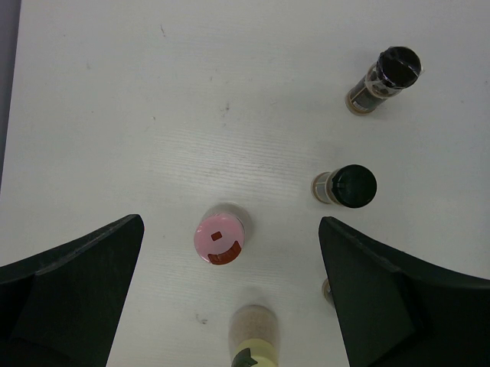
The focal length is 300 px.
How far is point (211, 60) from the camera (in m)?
0.39
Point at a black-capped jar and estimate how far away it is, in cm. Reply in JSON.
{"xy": [349, 186], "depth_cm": 27.4}
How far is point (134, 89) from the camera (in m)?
0.39
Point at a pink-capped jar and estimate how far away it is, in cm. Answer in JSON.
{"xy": [222, 233], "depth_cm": 27.6}
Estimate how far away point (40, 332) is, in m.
0.07
